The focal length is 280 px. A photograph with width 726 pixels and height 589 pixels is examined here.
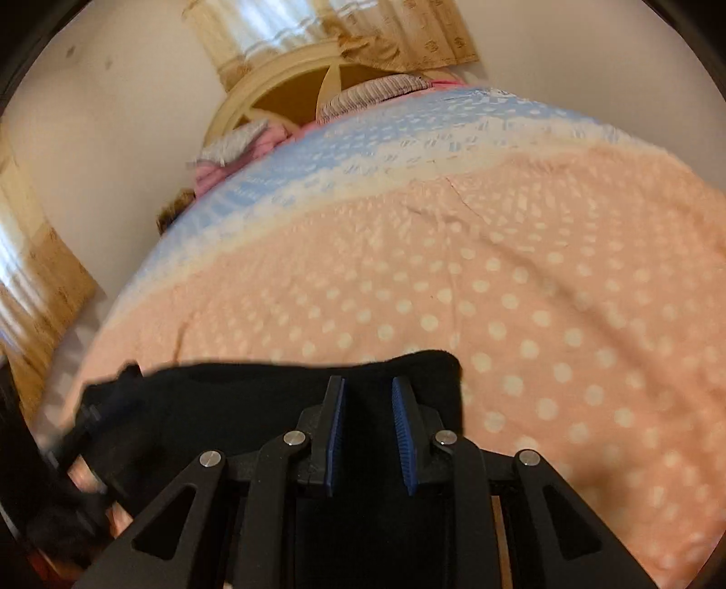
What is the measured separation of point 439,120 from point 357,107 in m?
0.885

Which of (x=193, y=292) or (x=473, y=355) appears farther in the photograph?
(x=193, y=292)

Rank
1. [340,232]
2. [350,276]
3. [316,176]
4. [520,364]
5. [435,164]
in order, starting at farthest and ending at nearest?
[316,176] → [435,164] → [340,232] → [350,276] → [520,364]

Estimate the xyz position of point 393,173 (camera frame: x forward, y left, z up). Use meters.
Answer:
(0.327, -0.037, 0.178)

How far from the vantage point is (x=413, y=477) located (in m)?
0.063

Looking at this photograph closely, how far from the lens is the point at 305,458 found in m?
0.069

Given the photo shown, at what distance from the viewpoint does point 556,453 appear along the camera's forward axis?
0.254ft

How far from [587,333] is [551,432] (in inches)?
1.97

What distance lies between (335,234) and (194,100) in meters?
1.921

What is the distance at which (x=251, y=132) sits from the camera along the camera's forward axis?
1.084m

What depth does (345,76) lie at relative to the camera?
1.167m

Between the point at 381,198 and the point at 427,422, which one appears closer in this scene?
the point at 427,422

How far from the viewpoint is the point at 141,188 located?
146.1 centimetres

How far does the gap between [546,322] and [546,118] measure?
0.476m

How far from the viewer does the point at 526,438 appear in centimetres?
8.7

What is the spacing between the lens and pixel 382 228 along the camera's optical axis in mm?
222

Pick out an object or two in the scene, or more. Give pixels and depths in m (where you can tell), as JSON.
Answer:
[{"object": "striped pillow", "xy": [376, 92], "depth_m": 1.052}, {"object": "black pants", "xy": [226, 407]}]

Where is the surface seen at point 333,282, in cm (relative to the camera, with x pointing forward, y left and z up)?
(19.4, 2.2, 2.0)
